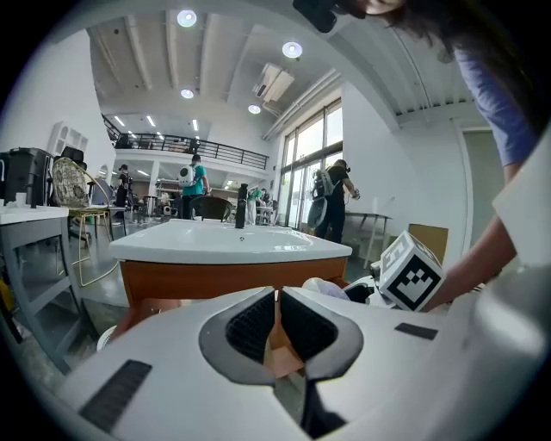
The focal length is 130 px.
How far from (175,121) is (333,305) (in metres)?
8.45

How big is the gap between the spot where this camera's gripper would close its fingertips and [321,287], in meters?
0.12

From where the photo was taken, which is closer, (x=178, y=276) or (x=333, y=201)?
(x=178, y=276)

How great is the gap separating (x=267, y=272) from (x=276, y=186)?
5645 millimetres

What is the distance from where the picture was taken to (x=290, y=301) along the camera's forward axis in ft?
0.30

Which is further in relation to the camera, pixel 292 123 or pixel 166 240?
pixel 292 123

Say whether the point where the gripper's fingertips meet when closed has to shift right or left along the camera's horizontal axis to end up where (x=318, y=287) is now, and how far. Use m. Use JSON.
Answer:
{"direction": "right", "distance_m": 0.058}

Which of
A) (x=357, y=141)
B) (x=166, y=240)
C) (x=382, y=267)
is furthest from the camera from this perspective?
(x=357, y=141)

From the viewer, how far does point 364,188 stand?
7.438 ft

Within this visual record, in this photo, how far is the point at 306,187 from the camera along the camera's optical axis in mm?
4322

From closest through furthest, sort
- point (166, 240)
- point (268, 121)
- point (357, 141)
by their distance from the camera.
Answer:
point (166, 240), point (357, 141), point (268, 121)

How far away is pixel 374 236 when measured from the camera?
1.57 metres

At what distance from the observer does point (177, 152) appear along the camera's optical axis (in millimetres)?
4541

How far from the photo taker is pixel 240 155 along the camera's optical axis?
225.32 inches

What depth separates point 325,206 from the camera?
5.664 ft

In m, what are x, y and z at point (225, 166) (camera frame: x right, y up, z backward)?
(-2.346, 2.554, -5.403)

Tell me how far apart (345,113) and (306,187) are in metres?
2.49

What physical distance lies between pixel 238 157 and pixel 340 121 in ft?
15.01

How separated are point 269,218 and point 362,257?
3716mm

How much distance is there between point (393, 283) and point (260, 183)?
22.995ft

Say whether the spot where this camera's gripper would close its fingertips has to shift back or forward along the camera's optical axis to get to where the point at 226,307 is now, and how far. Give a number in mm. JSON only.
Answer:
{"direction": "back", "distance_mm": 35}

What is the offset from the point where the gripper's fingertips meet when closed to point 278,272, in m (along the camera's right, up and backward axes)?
(-0.007, -0.058, -0.171)

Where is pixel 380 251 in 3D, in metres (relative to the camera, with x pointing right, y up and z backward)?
(1.668, -0.454, -1.774)

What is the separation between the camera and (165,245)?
20.0cm

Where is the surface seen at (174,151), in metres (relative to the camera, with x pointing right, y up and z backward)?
(-4.723, 3.288, -4.588)

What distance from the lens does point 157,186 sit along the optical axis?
444.4cm
